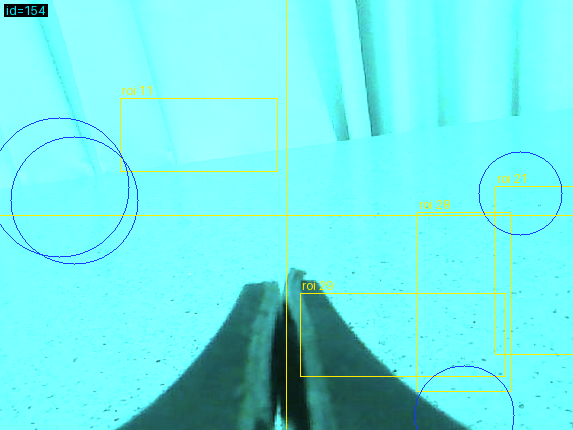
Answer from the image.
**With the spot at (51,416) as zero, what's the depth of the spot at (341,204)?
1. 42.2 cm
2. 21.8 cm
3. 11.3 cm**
2

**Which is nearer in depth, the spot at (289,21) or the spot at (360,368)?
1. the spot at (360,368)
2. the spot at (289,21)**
1

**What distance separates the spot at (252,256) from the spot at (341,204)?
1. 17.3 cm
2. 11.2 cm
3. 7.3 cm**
2

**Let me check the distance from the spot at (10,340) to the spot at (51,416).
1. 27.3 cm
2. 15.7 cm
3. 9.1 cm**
3

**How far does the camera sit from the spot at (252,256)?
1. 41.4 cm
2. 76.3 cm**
1

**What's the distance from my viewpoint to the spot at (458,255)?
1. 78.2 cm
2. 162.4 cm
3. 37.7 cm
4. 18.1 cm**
3

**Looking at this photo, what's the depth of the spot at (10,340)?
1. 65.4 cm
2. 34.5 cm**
2

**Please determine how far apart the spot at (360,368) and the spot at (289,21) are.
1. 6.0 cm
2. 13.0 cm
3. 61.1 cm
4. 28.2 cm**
3

